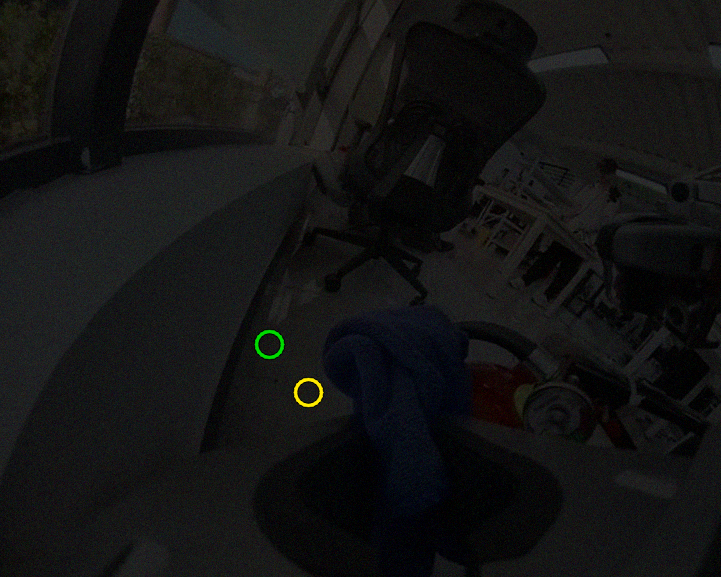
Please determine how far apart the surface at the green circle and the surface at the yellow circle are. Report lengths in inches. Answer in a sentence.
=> The distance is about 6.8 inches.
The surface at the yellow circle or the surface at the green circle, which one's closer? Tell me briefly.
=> The surface at the yellow circle, it seems.
